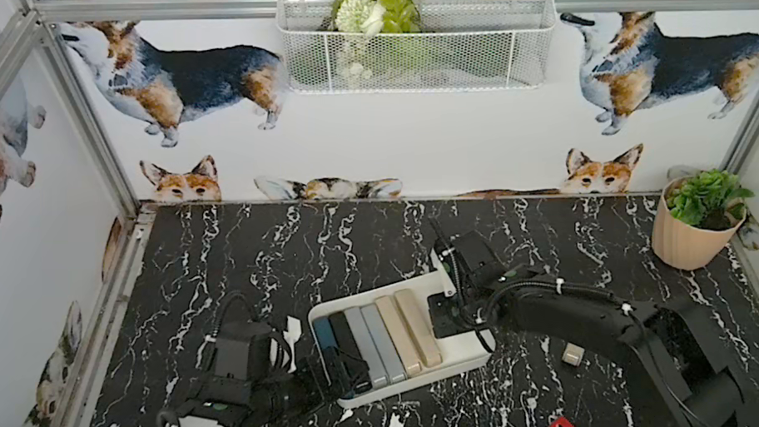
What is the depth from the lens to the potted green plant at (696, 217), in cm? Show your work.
Opposite edges: (667, 264), (725, 170)
Real size ≈ 18.5 cm
Size in the image = √((725 − 667)² + (264 − 170)²) = 110 px
Focal length ≈ 620 px
Distance = focal length × real size ÷ size in the image = 620 × 18.5 ÷ 110 = 104.3 cm
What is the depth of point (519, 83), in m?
0.930
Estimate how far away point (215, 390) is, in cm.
70.7
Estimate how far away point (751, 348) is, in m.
1.021
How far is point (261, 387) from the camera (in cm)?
75.5
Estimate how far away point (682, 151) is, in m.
1.211
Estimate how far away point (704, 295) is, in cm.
109.1
